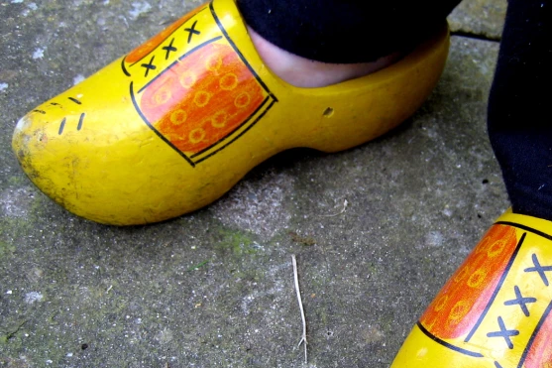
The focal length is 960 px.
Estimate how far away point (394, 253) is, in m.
0.622
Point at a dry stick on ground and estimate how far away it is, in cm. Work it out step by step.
Location: (301, 308)
Opposite edges: (293, 255), (306, 363)
Apparent size = √((306 − 293)² + (363 − 255)²) = 109 px
Physical size ≈ 6.6 cm
Distance from the camera = focal length × physical size / apparent size = 960 × 6.6 / 109 = 58.1 cm
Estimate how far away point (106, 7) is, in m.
0.725
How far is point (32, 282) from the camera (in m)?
0.583
